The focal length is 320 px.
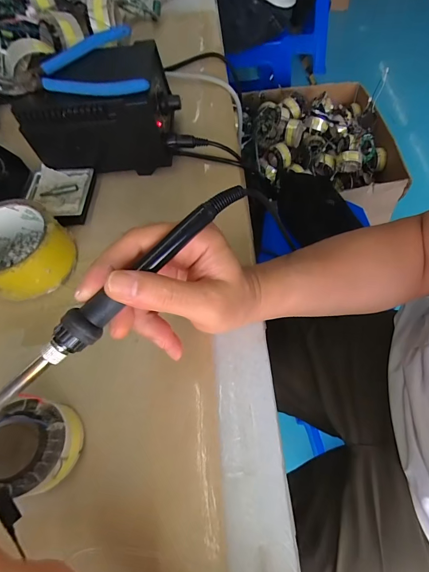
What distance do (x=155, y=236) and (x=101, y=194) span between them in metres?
0.21

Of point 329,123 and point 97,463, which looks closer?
point 97,463

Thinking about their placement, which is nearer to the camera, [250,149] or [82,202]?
[82,202]

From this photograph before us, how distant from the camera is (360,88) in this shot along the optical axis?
95.9 centimetres

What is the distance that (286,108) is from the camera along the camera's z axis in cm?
88.8

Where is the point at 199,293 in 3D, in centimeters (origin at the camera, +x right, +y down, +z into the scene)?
(-0.7, 0.5, 20.3)

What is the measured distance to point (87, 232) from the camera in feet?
1.23

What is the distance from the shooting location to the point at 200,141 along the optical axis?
38.0cm

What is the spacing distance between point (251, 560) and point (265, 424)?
90mm

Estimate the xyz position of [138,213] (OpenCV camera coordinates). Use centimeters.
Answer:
(-8.0, -8.1, 37.6)

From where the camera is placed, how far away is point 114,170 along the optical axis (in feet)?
1.32

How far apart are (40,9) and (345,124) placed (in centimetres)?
73.3

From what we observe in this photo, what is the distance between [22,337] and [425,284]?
0.41 m

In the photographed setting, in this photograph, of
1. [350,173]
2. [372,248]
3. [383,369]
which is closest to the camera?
[372,248]

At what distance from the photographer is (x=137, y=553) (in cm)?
24.5

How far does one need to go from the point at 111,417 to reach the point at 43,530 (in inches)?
3.26

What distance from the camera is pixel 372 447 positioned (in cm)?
37.7

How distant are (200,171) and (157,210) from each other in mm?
76

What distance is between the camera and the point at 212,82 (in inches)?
18.46

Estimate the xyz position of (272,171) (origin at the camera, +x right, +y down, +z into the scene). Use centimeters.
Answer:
(15.6, -29.5, 81.3)

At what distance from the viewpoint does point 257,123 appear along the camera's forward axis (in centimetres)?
86.1

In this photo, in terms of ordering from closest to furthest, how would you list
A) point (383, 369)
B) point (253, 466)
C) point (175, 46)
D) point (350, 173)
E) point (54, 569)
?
point (54, 569) < point (253, 466) < point (383, 369) < point (175, 46) < point (350, 173)

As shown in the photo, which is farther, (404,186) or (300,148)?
(300,148)
